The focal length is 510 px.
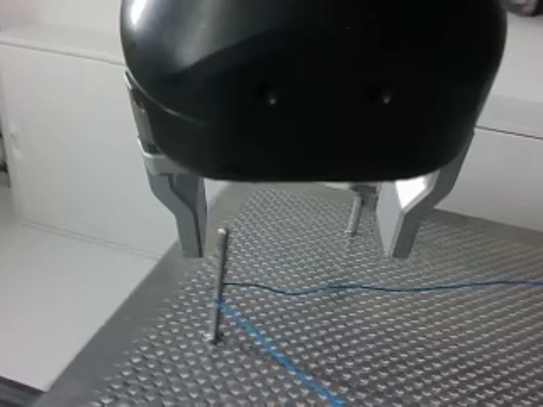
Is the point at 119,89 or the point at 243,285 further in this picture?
the point at 119,89

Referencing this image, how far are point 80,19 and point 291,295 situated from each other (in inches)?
59.09

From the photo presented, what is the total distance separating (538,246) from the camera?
89.5cm

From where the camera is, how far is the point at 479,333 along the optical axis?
0.680 meters

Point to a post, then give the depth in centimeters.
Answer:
[219, 284], 57.1 centimeters

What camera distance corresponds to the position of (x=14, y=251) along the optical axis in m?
1.807

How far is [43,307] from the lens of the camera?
5.188ft

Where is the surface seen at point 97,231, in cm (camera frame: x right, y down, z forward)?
(-63.4, 10.2, 186.1)

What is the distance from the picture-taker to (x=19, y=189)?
6.159ft

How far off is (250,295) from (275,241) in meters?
0.143

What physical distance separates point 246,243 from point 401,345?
0.920 ft

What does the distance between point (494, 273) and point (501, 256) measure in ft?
0.193

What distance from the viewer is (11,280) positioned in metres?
1.674

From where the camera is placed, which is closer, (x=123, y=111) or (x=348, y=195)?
(x=348, y=195)

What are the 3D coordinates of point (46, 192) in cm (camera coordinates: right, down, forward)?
(-81.2, -4.0, 184.8)

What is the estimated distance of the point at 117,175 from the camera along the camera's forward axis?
1716 mm

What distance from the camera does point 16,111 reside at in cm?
172.7

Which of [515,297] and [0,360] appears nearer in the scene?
[515,297]
